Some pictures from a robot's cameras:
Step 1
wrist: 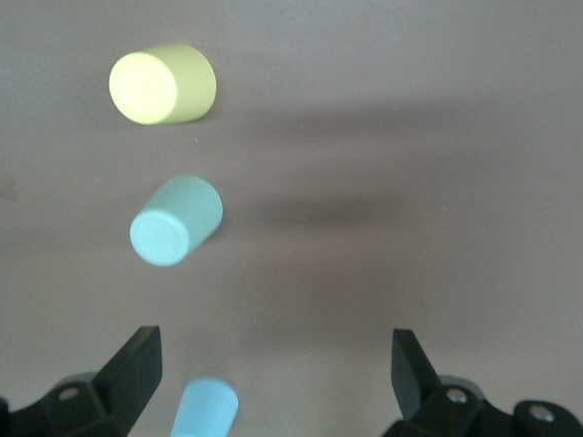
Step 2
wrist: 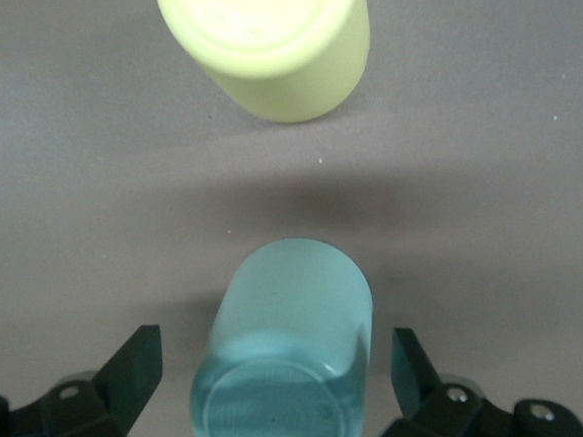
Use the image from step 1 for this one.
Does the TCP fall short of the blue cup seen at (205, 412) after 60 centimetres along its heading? No.
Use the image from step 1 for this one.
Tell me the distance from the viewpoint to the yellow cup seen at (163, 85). About 31.1 centimetres from the camera.
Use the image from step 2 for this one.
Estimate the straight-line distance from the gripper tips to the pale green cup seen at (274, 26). Close to 12.0 centimetres.
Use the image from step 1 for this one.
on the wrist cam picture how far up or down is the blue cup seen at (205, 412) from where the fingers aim Looks like 23.5 centimetres down.
